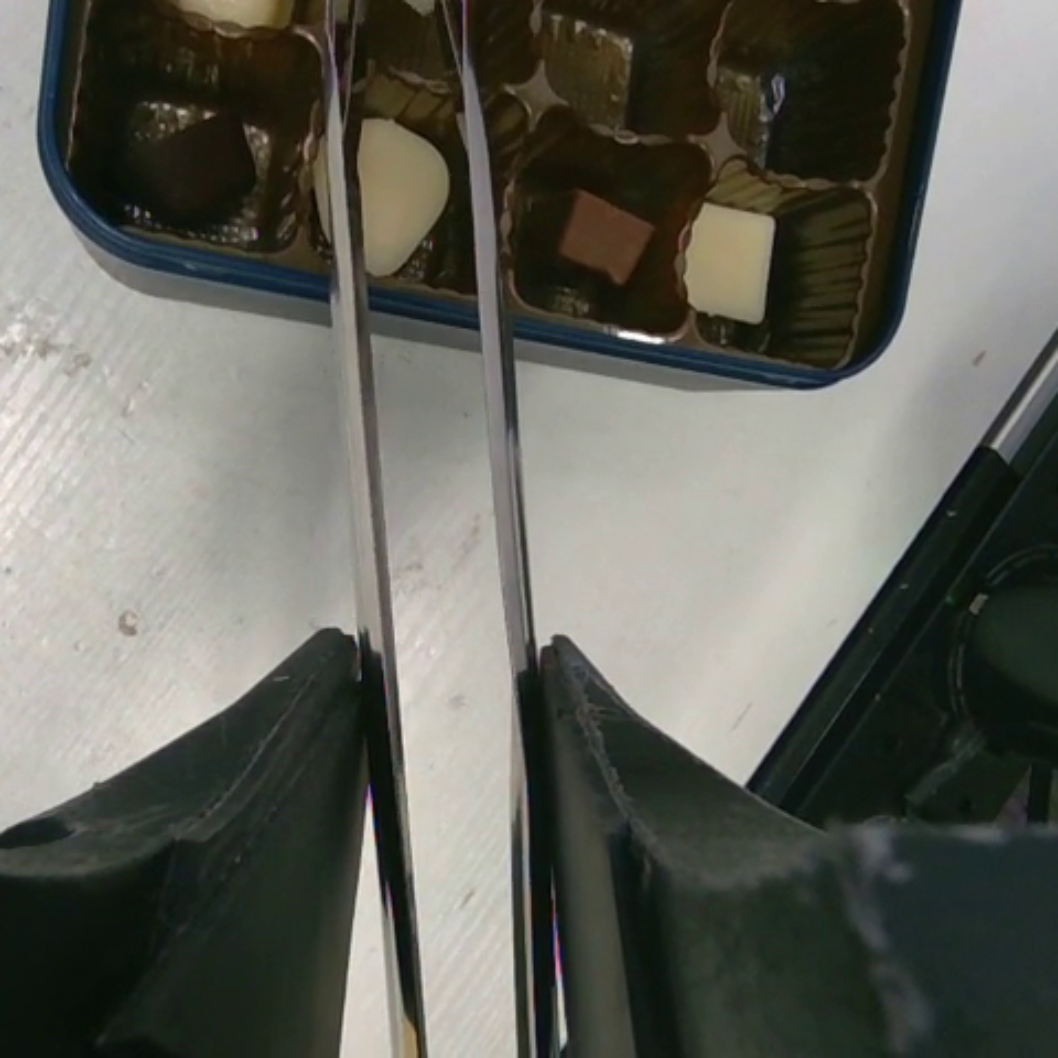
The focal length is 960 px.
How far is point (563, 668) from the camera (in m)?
0.122
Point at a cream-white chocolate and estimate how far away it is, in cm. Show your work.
Pixel: (728, 252)
Opposite edges: (722, 315), (734, 210)
Apparent size = sqrt((734 - 722)**2 + (315 - 210)**2) = 106 px
Actual size ~ 2.6 cm
Distance = focal length * actual size / apparent size = 960 * 2.6 / 106 = 23.5 cm
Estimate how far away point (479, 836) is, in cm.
26.8
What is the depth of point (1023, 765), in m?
0.314
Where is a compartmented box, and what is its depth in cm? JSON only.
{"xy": [675, 109], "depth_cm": 22.0}
